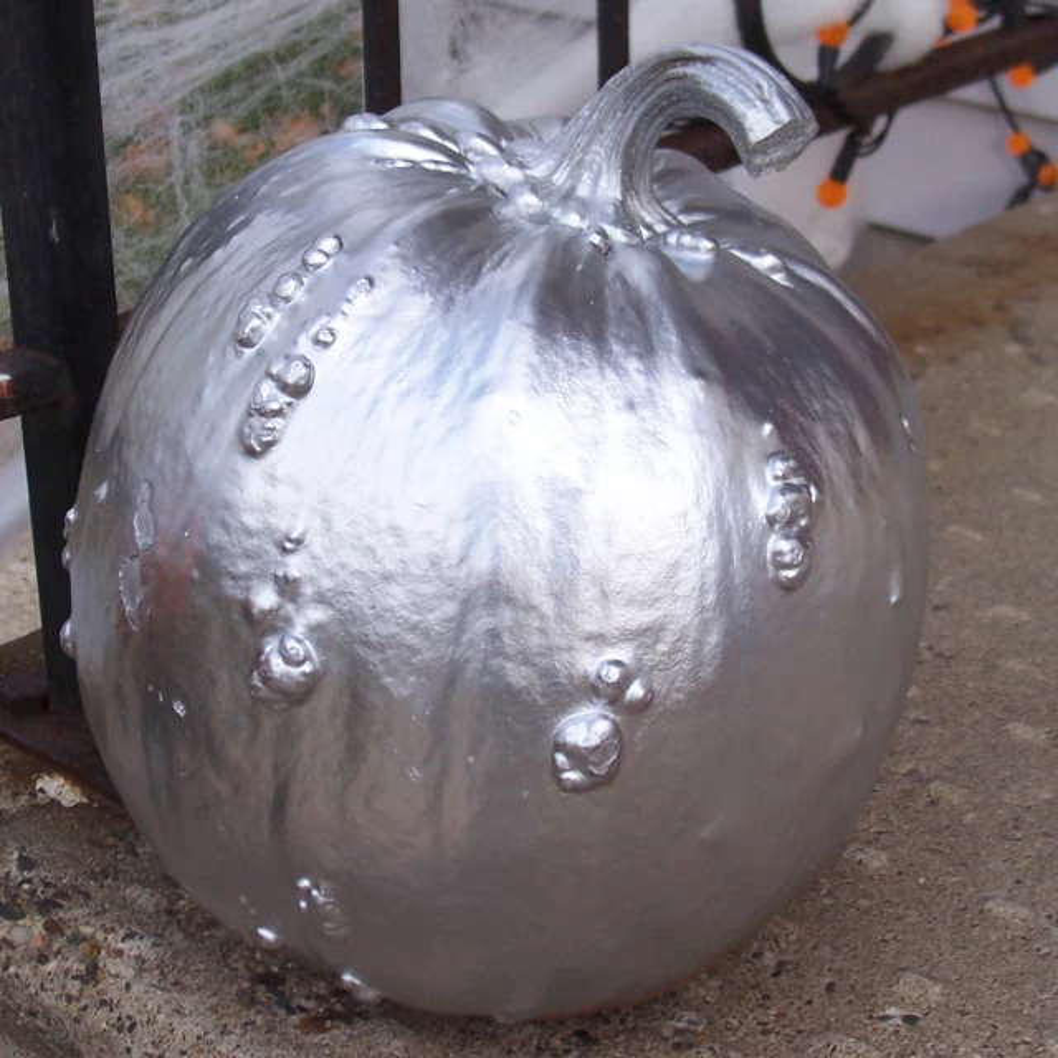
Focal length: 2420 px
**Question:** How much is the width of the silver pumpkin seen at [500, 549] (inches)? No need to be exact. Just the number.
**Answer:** 10

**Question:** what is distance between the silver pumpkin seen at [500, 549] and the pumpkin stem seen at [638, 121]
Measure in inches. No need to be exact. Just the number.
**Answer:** 6

